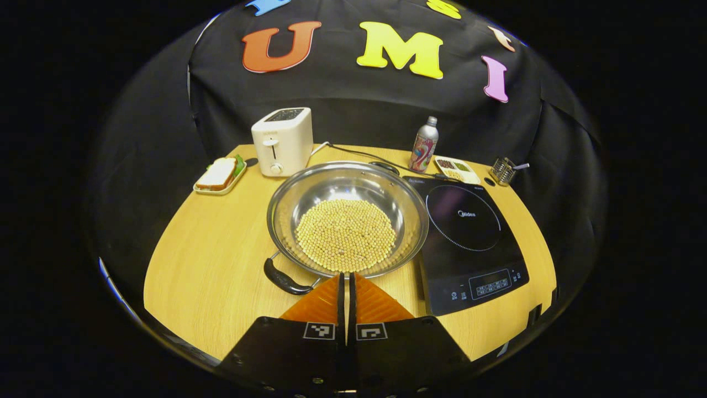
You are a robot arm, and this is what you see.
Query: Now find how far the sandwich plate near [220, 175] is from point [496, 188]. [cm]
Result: roughly 86.7 centimetres
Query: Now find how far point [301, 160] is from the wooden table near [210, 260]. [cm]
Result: roughly 33.6 centimetres
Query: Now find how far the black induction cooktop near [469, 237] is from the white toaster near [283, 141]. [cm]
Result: roughly 44.7 centimetres
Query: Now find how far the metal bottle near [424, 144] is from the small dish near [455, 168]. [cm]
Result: roughly 16.6 centimetres
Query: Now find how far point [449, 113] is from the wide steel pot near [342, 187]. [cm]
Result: roughly 60.0 centimetres
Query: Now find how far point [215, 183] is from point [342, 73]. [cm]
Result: roughly 59.1 centimetres
